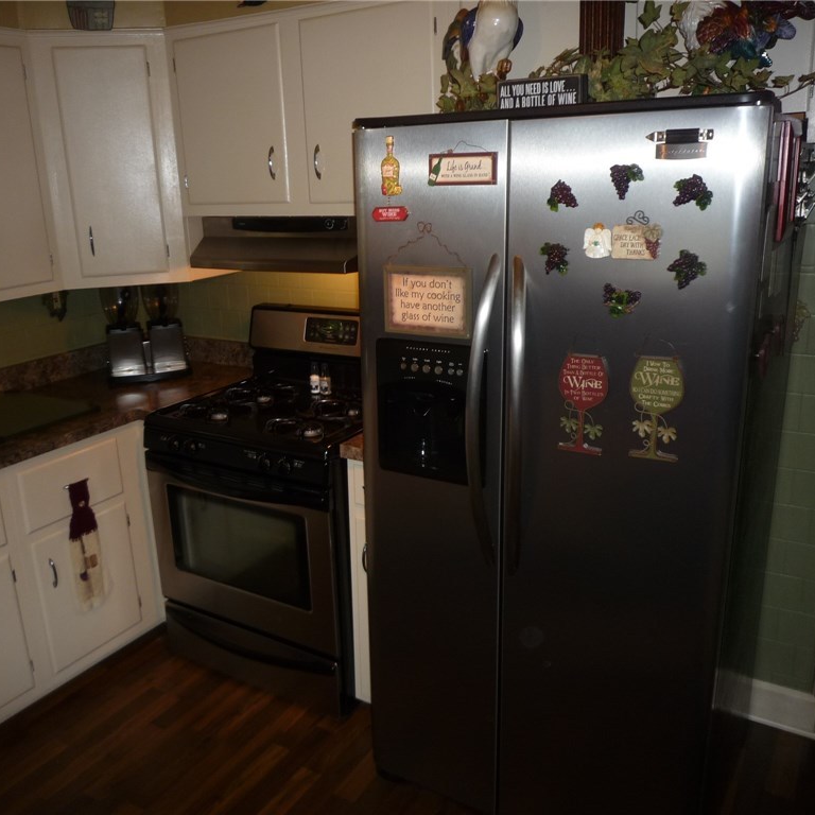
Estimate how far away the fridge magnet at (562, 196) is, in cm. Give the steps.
Opposite edges: (546, 202), (577, 202)
Real span ≈ 6.2 cm
Span in the image = 577 - 546 = 31 px
Focal length ≈ 780 px
Depth = focal length · real span / span in the image = 780 · 6.2 / 31 = 156.0 cm
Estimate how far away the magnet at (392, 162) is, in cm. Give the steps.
Opposite edges: (387, 135), (392, 197)
Real span ≈ 13.5 cm
Span in the image = √((392 - 387)² + (197 - 135)²) = 62 px
Depth = focal length · real span / span in the image = 780 · 13.5 / 62 = 169.8 cm
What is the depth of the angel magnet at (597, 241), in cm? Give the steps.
Opposite edges: (597, 223), (597, 259)
Real span ≈ 7.1 cm
Span in the image = 259 - 223 = 36 px
Depth = focal length · real span / span in the image = 780 · 7.1 / 36 = 153.8 cm
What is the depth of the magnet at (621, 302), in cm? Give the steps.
Opposite edges: (602, 298), (641, 298)
Real span ≈ 7.7 cm
Span in the image = 641 - 602 = 39 px
Depth = focal length · real span / span in the image = 780 · 7.7 / 39 = 154.0 cm
